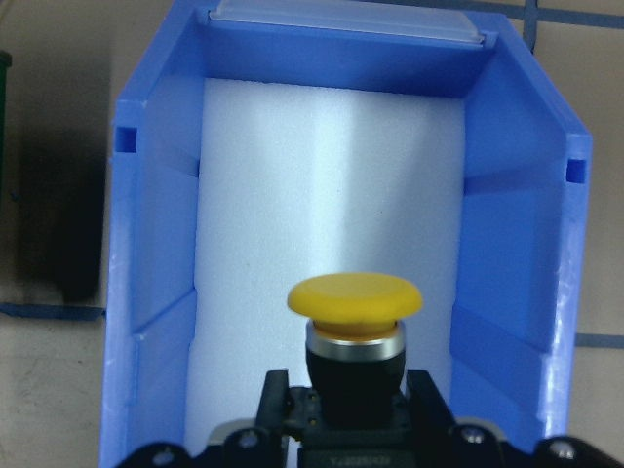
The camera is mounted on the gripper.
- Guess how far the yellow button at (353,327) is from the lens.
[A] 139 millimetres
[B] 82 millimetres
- A
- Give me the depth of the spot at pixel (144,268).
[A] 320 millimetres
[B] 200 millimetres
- B
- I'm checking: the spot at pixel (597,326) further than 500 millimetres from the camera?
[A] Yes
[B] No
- B
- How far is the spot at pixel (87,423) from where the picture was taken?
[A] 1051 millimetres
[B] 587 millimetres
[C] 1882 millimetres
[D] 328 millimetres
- D
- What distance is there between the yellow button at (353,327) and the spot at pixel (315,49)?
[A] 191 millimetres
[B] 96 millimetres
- A
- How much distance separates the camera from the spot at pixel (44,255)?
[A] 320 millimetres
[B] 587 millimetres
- A
